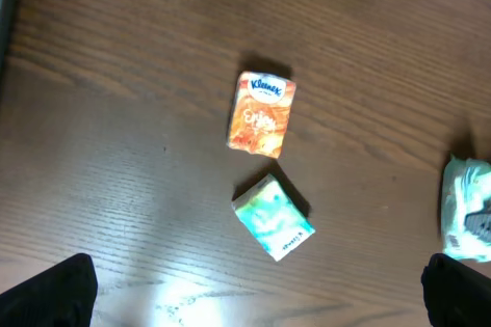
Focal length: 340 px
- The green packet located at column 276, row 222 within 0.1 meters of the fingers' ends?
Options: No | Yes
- No
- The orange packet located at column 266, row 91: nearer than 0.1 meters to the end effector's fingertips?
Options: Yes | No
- No
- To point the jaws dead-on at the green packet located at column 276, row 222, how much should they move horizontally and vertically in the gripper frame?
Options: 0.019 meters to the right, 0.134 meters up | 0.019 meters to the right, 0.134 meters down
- 0.019 meters to the right, 0.134 meters down
